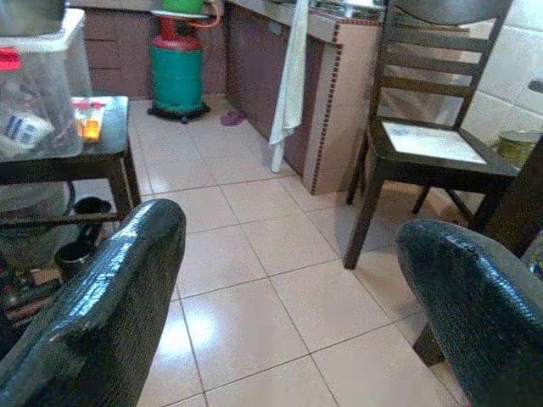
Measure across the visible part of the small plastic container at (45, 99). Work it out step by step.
True size ≈ 24.8 cm
Edges: (45, 35), (45, 158)
Apparent size = 158 − 35 = 123 px
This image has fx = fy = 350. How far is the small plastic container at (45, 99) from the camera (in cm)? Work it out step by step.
Depth = focal length × true size / apparent size = 350 × 24.8 / 123 = 70.6 cm
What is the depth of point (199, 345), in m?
0.897
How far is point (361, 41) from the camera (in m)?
1.202
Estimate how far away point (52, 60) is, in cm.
64.7
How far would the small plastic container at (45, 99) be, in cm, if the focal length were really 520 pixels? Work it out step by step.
Depth = focal length × true size / apparent size = 520 × 24.8 / 123 = 104.8 cm
